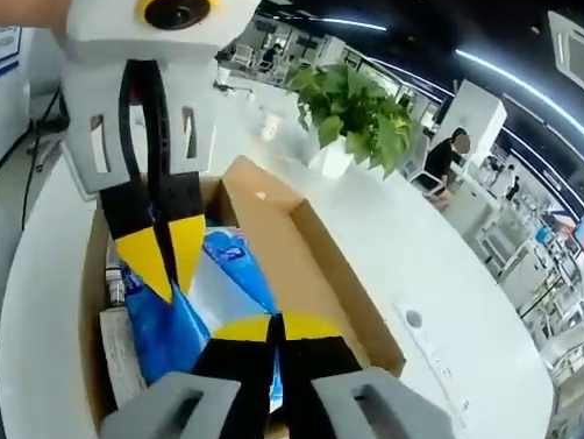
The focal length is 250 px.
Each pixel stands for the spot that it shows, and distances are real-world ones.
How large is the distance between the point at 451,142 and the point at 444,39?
2.483m

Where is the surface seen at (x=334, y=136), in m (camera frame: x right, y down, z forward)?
(0.093, -0.175, 0.499)

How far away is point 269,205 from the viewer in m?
0.380

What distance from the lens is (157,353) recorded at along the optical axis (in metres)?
0.116

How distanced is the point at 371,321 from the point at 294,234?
0.177 meters

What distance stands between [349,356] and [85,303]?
0.601 ft

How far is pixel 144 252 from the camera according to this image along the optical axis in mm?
98

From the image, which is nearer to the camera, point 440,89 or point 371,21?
point 371,21

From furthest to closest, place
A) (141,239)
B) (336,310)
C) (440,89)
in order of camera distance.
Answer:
(440,89) → (336,310) → (141,239)

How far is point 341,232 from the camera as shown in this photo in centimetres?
49.0

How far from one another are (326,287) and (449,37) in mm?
4675

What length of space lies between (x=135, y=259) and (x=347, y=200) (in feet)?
1.826

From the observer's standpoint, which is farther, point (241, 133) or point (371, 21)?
point (371, 21)

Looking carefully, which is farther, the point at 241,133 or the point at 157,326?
the point at 241,133

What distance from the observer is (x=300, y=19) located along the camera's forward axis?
15.786ft

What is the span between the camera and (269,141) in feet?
2.320

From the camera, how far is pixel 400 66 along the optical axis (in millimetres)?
4686

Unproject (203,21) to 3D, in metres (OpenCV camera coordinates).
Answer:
(-0.031, -0.072, 0.063)

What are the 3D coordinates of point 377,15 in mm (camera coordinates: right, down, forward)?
(1763, -3875, 3308)

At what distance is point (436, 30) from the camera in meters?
2.664

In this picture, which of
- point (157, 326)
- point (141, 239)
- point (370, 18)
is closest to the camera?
point (141, 239)

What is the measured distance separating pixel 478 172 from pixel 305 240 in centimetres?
522.7

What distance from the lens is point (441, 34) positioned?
2684 mm
